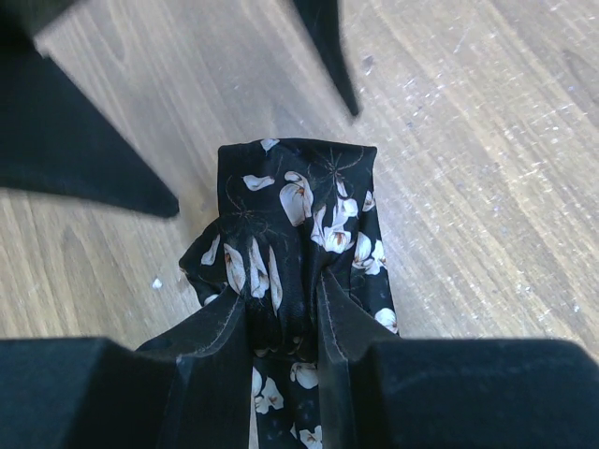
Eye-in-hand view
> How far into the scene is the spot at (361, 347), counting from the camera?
around 7.2 centimeters
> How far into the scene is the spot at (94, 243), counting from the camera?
around 19.9 centimeters
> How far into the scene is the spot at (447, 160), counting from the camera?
around 18.6 centimeters
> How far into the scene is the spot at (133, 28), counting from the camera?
around 23.3 centimeters
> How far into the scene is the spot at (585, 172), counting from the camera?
around 17.6 centimeters
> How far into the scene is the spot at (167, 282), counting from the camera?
around 18.9 centimeters
